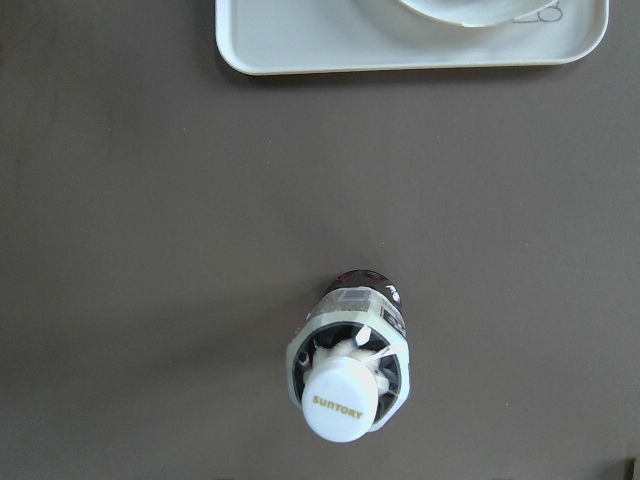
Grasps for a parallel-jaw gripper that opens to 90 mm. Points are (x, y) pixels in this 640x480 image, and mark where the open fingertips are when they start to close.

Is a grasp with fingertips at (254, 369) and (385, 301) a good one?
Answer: No

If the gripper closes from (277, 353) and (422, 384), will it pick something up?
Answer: Yes

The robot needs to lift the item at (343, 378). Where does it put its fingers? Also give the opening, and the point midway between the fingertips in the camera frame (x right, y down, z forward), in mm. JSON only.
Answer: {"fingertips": [[275, 367], [420, 393]], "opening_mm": 69, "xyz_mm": [12, 67, 218]}

